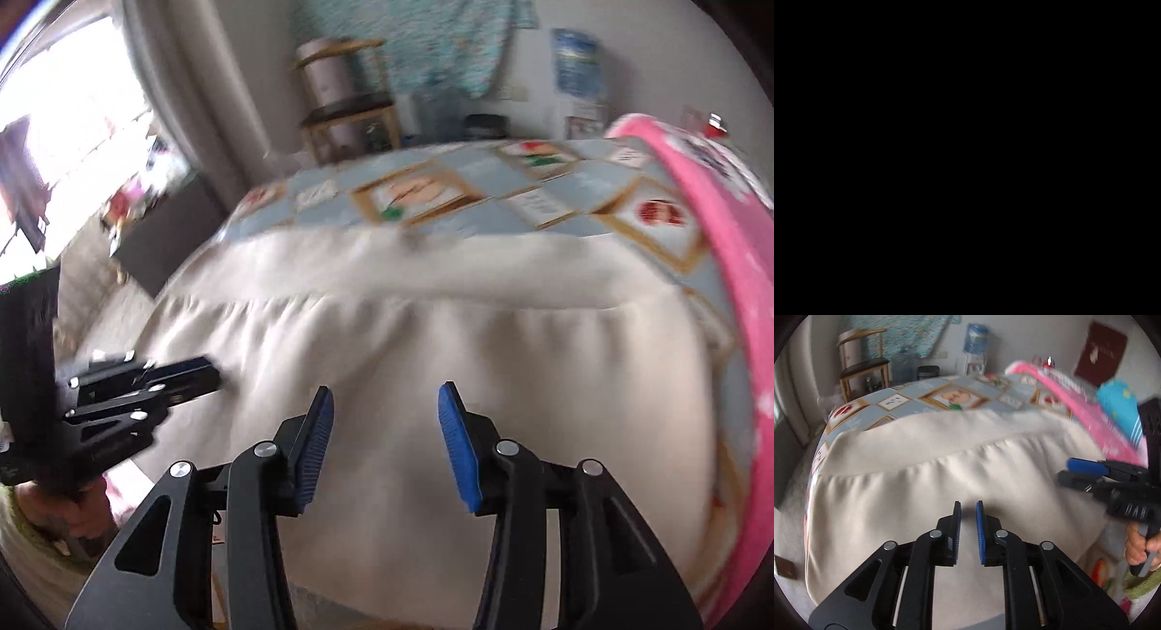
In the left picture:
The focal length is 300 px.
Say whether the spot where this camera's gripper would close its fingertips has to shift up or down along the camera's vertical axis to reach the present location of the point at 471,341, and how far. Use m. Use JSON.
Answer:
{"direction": "up", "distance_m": 0.025}

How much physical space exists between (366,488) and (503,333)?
10.9 cm

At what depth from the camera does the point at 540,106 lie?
3.992 feet

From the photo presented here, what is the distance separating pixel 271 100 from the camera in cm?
120.1

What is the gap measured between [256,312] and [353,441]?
126 mm

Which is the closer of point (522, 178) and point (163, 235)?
point (522, 178)

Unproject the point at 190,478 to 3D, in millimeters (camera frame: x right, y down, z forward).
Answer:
(-53, 44, 61)

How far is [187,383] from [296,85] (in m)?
1.882

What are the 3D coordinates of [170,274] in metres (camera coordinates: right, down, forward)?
(-1.052, -0.225, 1.191)

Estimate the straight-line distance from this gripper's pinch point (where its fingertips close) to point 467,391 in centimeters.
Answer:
4.2

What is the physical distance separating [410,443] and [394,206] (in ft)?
0.867

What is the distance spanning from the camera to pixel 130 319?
125.5 cm

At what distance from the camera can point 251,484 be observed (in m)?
0.062

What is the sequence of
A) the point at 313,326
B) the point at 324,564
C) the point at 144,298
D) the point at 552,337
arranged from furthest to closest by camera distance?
the point at 144,298 > the point at 313,326 > the point at 552,337 > the point at 324,564

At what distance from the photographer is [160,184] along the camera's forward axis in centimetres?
100.9

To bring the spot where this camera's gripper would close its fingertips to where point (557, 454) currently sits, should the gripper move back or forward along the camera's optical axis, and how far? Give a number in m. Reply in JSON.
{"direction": "back", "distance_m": 0.022}

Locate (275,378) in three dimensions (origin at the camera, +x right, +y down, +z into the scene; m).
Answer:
(-0.063, 0.033, 0.163)

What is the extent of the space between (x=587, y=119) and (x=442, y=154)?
1411 mm

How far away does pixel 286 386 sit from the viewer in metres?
0.158

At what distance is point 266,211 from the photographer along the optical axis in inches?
15.67

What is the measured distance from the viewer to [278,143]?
135.3cm

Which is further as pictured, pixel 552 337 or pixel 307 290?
pixel 307 290

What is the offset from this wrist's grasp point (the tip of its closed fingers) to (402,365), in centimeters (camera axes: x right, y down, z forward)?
(0.9, -1.3, 2.9)

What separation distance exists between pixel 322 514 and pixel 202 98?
73.17 inches

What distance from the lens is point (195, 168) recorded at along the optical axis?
1.136 m

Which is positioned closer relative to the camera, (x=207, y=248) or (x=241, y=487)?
(x=241, y=487)

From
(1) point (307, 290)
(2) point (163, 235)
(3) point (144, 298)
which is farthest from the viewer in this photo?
(3) point (144, 298)
